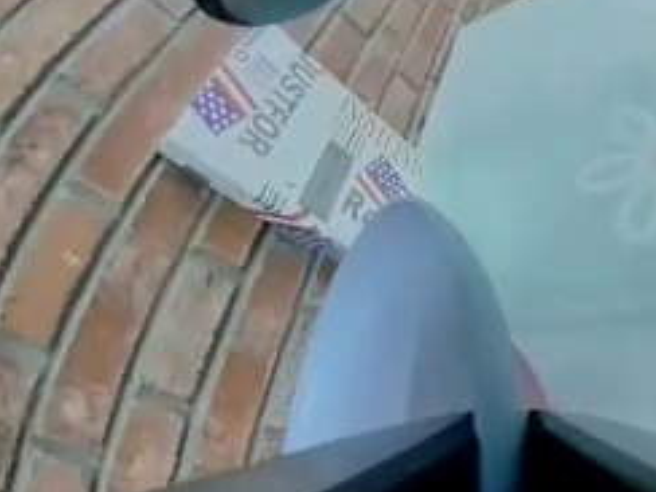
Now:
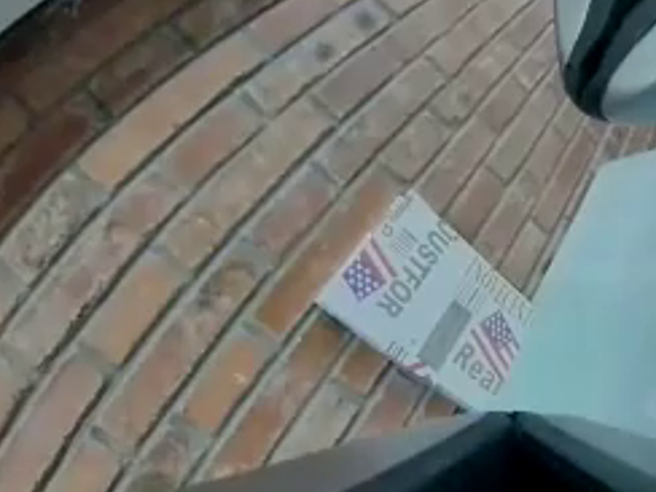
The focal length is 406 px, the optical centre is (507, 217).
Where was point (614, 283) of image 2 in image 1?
[502, 105]
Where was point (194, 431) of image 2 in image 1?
[22, 346]
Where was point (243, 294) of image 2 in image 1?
[64, 145]
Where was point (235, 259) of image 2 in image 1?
[51, 103]
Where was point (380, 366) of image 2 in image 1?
[254, 229]
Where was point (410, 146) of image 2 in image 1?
out of view
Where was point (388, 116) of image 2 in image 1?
out of view
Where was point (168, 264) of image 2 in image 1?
out of view
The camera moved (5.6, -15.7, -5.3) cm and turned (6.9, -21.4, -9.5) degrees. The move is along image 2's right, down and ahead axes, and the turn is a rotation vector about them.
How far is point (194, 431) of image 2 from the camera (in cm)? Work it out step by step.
Match in image 1: (22, 346)
Lens distortion: too large to triangulate
Depth ≈ 33.8 cm
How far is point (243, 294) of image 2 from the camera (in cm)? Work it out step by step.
Match in image 1: (64, 145)
Lens distortion: too large to triangulate
Depth ≈ 40.0 cm
